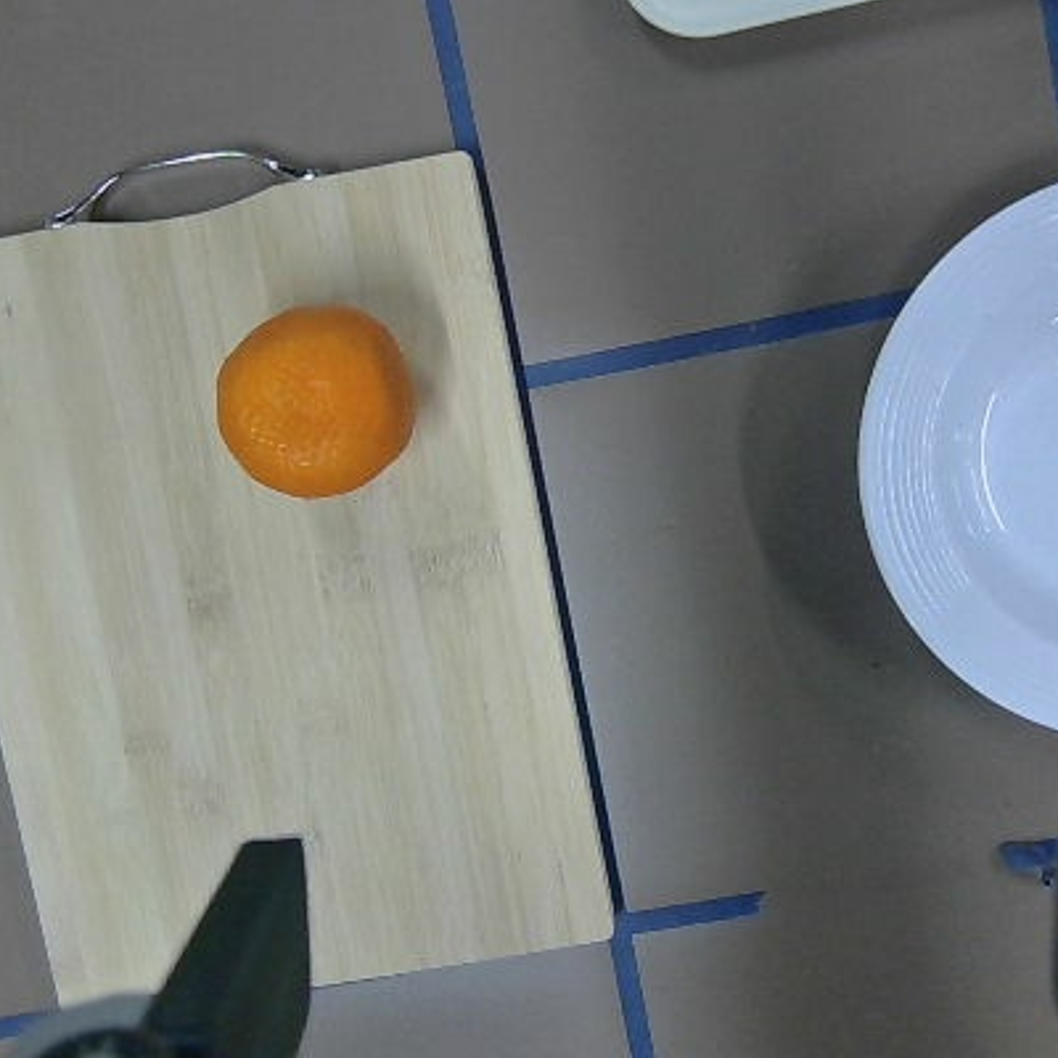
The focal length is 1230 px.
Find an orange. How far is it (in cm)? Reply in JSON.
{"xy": [313, 390], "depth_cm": 43.1}
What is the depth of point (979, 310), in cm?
47.6
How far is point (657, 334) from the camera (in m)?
0.506
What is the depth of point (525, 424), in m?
0.510
